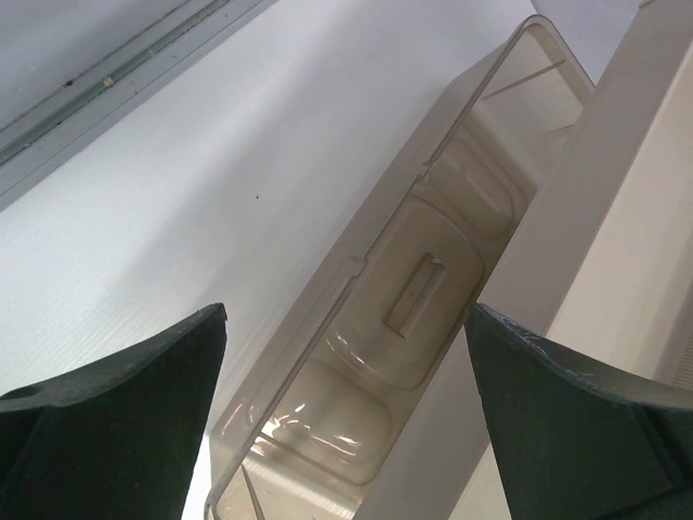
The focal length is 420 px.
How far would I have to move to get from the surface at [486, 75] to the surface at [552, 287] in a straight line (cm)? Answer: Around 20.9 centimeters
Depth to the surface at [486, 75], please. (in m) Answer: Around 0.312 meters
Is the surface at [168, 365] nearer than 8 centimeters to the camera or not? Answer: No
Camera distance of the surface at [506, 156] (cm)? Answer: Around 45.2 centimeters
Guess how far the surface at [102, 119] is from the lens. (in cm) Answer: Around 30.2 centimeters
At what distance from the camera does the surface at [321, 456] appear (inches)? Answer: Around 14.5 inches
